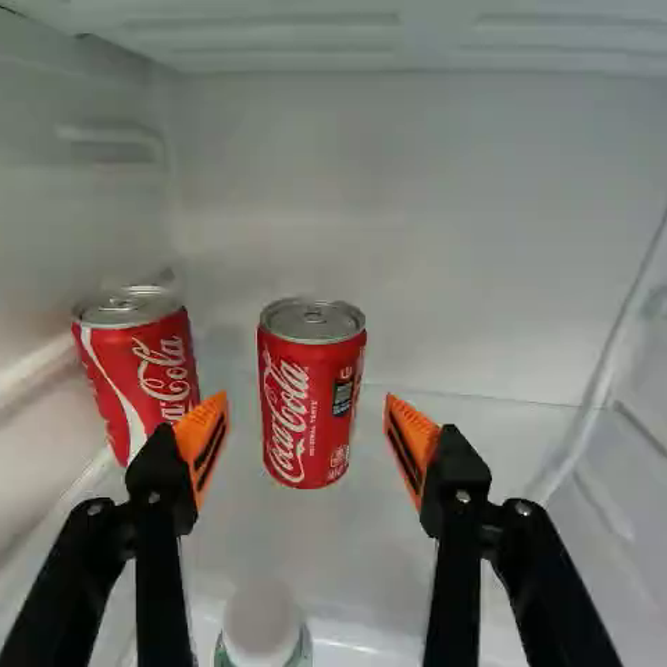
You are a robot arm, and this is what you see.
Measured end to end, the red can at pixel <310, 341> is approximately 11 cm.
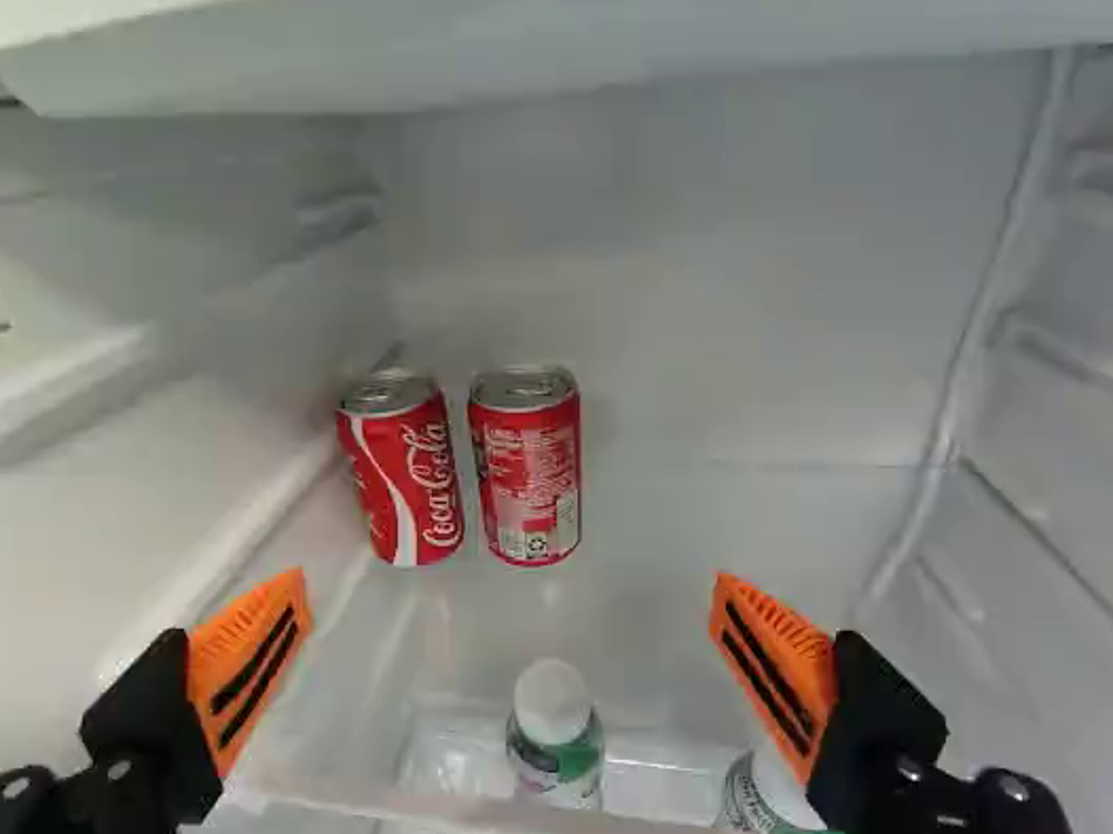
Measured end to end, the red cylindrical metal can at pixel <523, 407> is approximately 11 cm.
